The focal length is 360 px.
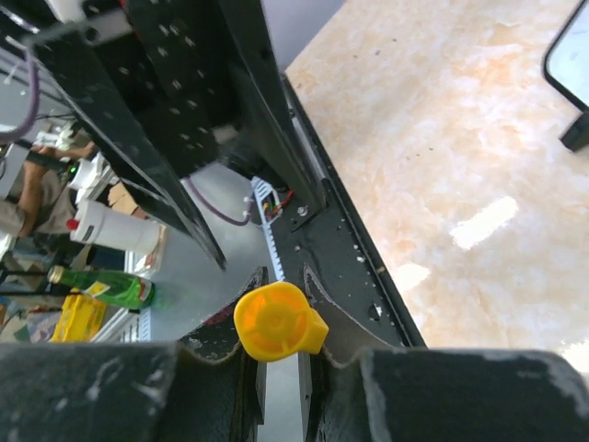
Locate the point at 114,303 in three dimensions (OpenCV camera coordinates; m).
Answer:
(-0.355, 0.156, 0.707)

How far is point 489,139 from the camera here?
36.3 centimetres

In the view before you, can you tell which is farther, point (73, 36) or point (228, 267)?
point (228, 267)

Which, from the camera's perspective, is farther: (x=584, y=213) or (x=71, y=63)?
(x=584, y=213)

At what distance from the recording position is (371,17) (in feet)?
1.865

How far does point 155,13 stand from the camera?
16.0 centimetres

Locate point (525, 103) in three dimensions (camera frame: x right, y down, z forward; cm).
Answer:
(22.6, -11.8, 34.9)

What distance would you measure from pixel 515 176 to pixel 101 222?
708 millimetres

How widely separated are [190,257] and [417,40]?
1.727ft

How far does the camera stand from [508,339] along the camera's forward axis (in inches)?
11.52

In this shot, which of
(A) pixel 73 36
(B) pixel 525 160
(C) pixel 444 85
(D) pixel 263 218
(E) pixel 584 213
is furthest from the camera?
(D) pixel 263 218

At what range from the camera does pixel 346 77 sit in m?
0.558

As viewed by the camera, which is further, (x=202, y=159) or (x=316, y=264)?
(x=316, y=264)

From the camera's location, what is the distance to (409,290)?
36.9 cm

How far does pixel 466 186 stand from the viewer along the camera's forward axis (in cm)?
36.3

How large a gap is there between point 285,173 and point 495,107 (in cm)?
28.8

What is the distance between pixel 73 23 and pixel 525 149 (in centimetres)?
36.0

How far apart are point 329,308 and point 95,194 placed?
136.8 centimetres

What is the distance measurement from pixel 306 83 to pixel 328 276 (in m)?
0.367

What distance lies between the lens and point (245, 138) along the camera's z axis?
0.220m

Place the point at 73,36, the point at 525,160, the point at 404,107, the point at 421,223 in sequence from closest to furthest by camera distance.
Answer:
the point at 73,36
the point at 525,160
the point at 421,223
the point at 404,107

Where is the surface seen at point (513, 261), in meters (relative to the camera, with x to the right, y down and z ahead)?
(0.190, 0.032, 0.309)

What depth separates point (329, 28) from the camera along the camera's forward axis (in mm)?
640
